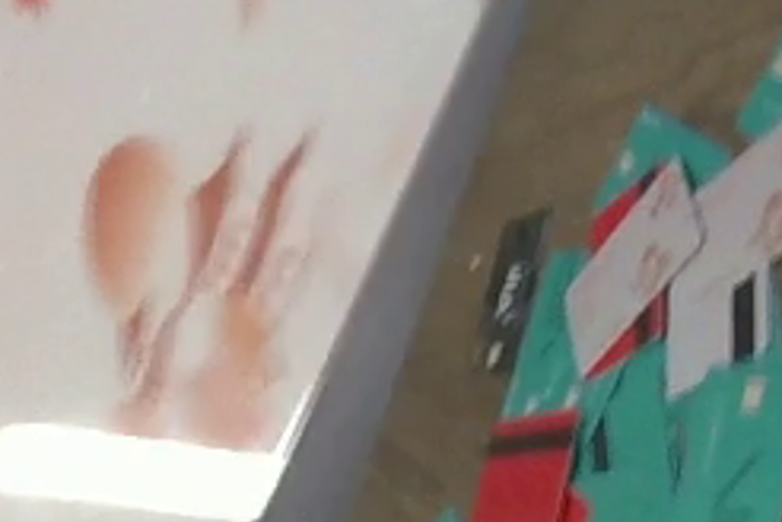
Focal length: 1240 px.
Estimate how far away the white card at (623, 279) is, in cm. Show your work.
Real size ≈ 8.5 cm
Edge pixels: (572, 346), (689, 195)
Size in the image = √((689 - 572)² + (346 - 195)²) = 191 px
Distance from the camera = focal length × real size / size in the image = 1240 × 8.5 / 191 = 55.2 cm
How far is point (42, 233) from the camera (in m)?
0.094
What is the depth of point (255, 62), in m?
0.076
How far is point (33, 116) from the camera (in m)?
0.093
